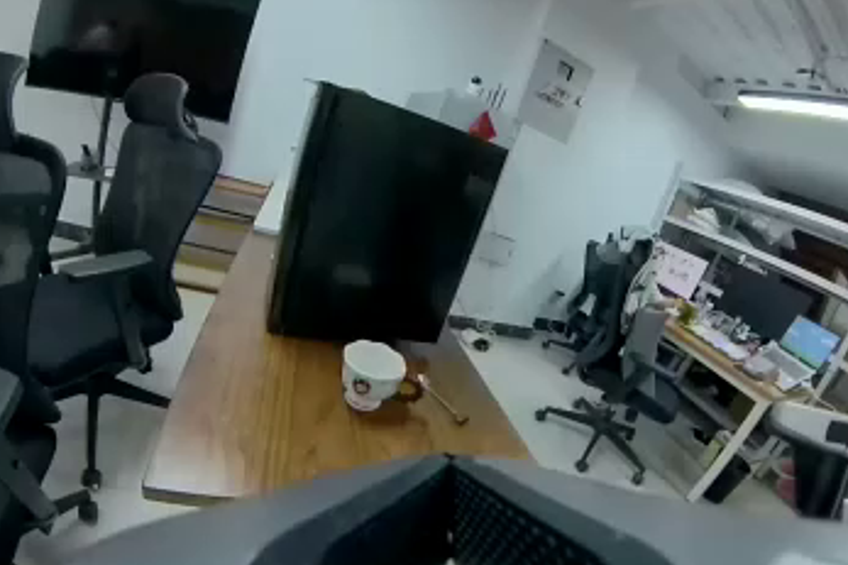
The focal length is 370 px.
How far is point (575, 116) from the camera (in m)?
2.43
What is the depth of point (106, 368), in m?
0.81
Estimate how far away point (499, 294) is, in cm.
280.7
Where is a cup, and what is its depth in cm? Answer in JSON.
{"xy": [384, 385], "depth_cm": 56.5}
